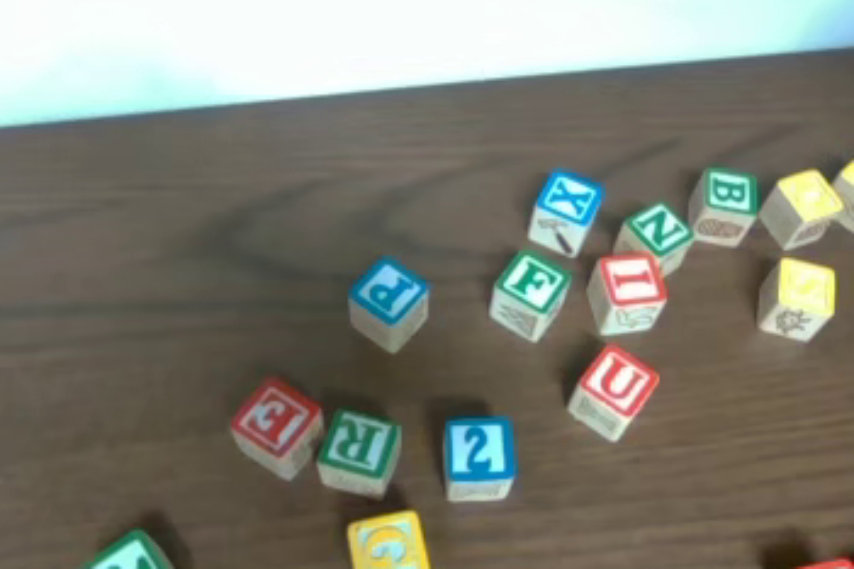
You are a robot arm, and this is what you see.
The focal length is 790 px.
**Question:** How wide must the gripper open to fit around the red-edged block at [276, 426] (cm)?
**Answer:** 3.7 cm

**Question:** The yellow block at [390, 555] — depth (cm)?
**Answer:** 32.9 cm

